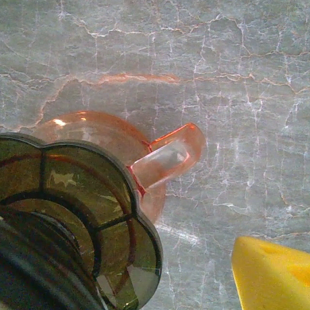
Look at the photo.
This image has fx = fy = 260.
I need to line up with the orange translucent handled cup @ [166, 155]. How far sideways (millimetres)? Use signs: + is right.
9
How far is it, along the gripper's heading, from the fingertips to the dark smoked plastic dripper @ [60, 192] (millimetres)?
14
In the wrist camera, up or down from the end effector centerline, how far is the orange translucent handled cup @ [166, 155] (millimetres)? Use signs: + is down.
-19
Check: the dark smoked plastic dripper @ [60, 192] lies to the left of the end effector?
Yes
